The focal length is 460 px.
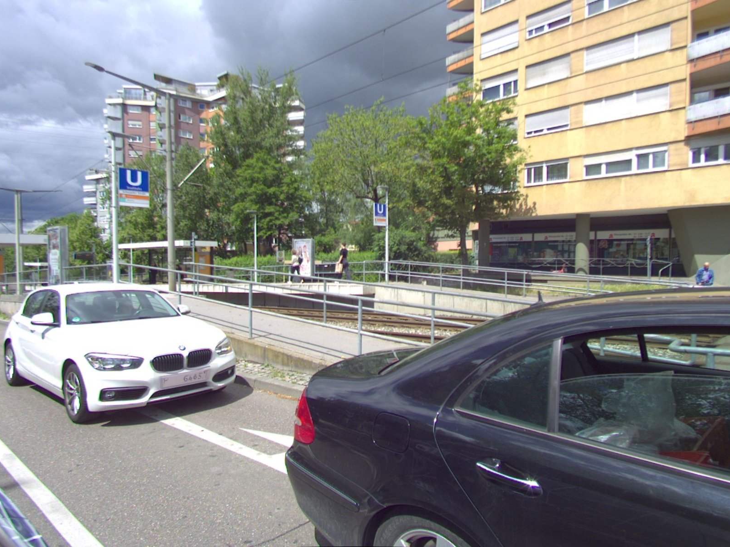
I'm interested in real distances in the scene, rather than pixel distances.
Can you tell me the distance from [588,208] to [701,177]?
4912 mm

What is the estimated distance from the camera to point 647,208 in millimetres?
22993

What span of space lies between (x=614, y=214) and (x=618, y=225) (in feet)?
4.03

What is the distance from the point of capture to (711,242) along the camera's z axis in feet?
71.7

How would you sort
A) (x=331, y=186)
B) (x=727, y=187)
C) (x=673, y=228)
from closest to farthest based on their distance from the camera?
1. (x=727, y=187)
2. (x=673, y=228)
3. (x=331, y=186)

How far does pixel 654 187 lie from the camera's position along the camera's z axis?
2232 centimetres

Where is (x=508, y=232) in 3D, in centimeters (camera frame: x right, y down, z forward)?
(968, -271, 3099)

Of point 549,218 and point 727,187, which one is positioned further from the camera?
point 549,218

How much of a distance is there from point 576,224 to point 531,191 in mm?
4372

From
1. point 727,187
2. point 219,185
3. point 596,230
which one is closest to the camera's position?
point 727,187

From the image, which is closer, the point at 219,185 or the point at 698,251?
the point at 698,251

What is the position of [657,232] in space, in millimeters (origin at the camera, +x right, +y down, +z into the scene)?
(16304, -2215, 25693)

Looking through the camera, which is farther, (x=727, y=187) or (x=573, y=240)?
(x=573, y=240)

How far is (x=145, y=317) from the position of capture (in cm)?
577

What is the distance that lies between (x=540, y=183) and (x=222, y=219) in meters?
35.9

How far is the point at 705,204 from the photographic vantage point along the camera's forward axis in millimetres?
21424

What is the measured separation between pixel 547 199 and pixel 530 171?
2.04 meters

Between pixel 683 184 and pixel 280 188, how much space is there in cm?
3911

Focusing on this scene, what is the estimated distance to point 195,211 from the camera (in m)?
55.8

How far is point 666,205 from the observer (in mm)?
21988

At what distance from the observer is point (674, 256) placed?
25.3m

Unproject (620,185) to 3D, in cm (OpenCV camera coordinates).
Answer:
(1293, -434, 2334)

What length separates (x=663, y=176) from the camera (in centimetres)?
2204
